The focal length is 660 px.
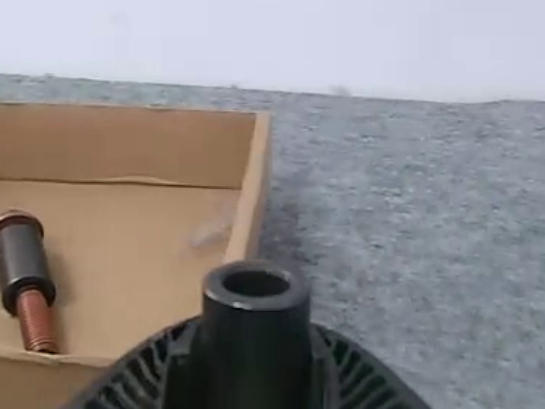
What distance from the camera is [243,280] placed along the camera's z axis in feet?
0.391

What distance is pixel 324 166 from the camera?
33.7 centimetres

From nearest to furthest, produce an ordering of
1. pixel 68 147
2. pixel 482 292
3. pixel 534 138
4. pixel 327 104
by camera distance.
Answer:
pixel 482 292, pixel 68 147, pixel 534 138, pixel 327 104

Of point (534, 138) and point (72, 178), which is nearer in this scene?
point (72, 178)

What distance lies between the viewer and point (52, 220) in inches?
11.42

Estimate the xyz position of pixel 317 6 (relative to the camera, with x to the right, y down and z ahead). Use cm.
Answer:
(2.8, -12.2, 40.5)

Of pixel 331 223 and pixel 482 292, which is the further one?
pixel 331 223

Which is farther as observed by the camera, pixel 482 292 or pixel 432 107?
pixel 432 107

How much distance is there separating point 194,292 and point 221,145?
8.7 centimetres

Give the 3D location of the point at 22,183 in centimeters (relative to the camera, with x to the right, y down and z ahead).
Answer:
(-11.8, -1.0, 31.8)

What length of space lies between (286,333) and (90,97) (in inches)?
13.62

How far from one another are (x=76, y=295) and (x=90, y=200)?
70 mm

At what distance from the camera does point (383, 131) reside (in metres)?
0.374

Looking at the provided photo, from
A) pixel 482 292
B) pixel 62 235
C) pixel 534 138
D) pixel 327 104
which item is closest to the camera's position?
pixel 482 292

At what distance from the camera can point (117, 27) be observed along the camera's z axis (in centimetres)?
43.1

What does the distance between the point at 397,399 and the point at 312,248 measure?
0.174 metres

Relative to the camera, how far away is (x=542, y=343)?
224 millimetres

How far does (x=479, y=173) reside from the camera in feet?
1.085

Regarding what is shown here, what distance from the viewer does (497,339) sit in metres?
0.226

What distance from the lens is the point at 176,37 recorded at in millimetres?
429

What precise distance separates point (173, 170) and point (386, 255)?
11.2 centimetres

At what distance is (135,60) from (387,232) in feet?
0.774

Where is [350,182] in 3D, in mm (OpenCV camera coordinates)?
(39, -11, 323)
